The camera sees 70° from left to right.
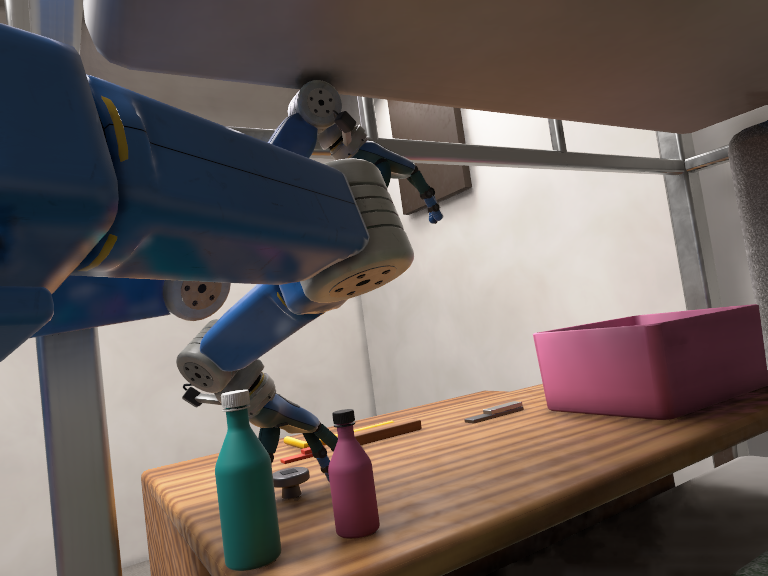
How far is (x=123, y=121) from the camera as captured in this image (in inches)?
9.41

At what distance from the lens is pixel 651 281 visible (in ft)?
5.646

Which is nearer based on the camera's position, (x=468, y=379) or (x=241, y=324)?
(x=241, y=324)

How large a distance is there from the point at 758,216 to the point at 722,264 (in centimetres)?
32.5

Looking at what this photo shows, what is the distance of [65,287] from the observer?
603mm

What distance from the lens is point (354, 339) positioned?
3.311 metres

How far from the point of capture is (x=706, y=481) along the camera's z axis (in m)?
1.194

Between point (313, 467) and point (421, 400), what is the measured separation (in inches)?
79.42

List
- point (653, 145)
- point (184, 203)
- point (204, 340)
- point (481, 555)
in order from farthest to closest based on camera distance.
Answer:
point (653, 145) → point (204, 340) → point (481, 555) → point (184, 203)

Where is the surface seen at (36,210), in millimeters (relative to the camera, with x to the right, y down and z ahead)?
(-126, -28, 198)

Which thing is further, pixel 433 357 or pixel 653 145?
pixel 433 357

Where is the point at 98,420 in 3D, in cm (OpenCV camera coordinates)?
(-36.4, 16.9, 69.5)

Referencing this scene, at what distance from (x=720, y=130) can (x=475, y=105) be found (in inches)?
36.33

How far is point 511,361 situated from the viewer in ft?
7.485

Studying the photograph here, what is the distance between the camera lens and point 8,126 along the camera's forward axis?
195mm

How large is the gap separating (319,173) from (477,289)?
6.880 feet

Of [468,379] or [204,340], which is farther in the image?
[468,379]

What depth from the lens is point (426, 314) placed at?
277.5 cm

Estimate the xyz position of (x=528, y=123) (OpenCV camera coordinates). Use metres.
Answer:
(0.556, -0.633, 2.099)

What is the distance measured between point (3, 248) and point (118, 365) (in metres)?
2.716

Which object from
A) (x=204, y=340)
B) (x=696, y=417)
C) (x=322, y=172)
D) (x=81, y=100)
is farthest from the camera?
(x=696, y=417)

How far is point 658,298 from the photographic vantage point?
5.596 feet

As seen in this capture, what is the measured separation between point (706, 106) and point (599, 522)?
2.981 feet
